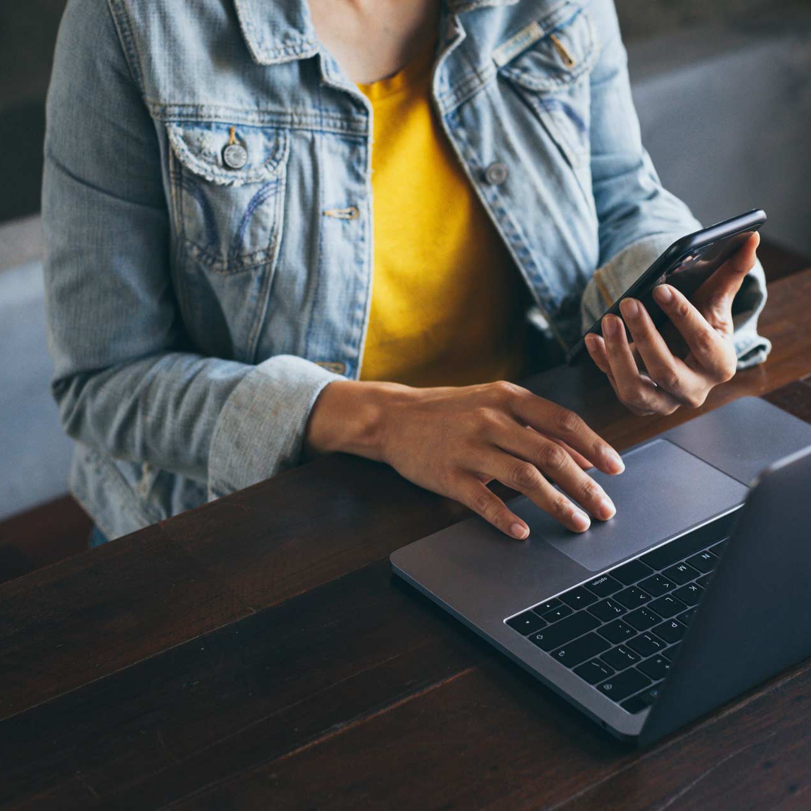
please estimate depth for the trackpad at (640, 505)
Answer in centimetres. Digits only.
96.3
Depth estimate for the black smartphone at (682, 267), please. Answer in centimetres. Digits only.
94.9
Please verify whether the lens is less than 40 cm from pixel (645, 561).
No
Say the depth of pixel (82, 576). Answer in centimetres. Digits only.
93.7
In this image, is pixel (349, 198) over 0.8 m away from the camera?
Yes
